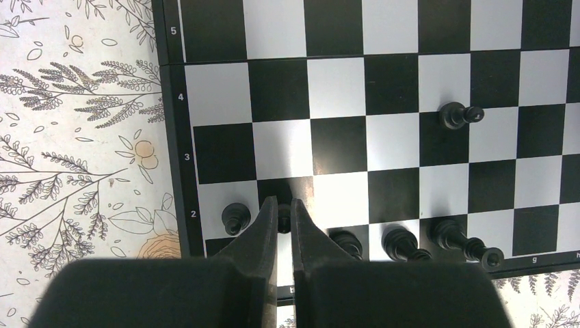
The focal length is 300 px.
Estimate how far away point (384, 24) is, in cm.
16.0
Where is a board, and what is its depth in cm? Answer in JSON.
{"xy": [310, 83], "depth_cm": 16.0}
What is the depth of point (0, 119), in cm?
16.0
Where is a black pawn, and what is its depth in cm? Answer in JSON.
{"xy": [236, 212], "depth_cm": 15.8}
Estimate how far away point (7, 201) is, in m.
0.166
